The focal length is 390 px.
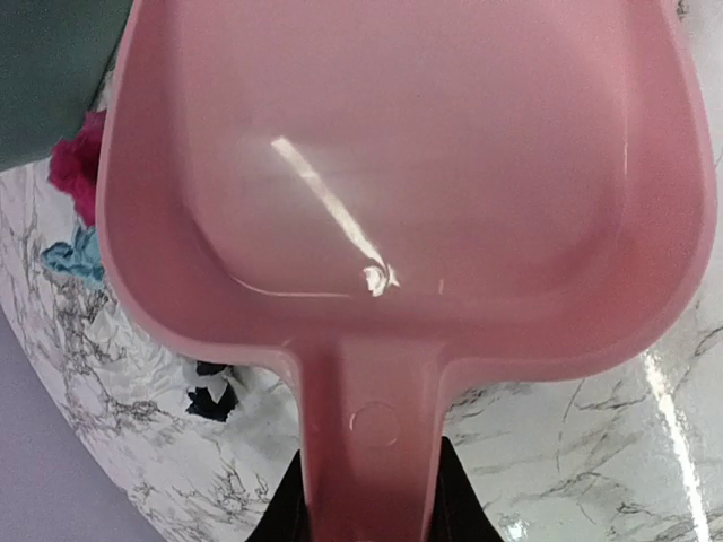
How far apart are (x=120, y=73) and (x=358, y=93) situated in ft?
0.21

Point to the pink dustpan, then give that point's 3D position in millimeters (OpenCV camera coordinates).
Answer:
(406,169), at (14, -25, 96)

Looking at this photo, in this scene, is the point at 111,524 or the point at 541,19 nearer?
the point at 541,19

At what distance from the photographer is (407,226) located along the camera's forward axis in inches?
3.84

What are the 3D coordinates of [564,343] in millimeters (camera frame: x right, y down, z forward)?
(42, 15, 69)

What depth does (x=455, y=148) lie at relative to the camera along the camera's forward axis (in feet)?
0.31

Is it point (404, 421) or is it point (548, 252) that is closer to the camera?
point (404, 421)

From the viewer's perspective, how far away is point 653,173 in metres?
0.08

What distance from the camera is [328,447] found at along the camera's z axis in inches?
2.65

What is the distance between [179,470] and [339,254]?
12.12 inches

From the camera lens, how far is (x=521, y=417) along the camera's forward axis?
5.35 inches

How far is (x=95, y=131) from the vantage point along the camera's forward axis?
160mm

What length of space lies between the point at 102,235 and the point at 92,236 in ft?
0.34

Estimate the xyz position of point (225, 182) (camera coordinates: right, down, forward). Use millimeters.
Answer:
(-35, -24, 102)

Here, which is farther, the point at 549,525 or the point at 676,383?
the point at 549,525

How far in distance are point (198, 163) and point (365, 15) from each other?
6.2 centimetres

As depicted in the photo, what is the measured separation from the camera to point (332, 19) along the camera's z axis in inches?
3.62

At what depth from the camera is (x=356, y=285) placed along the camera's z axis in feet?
0.33
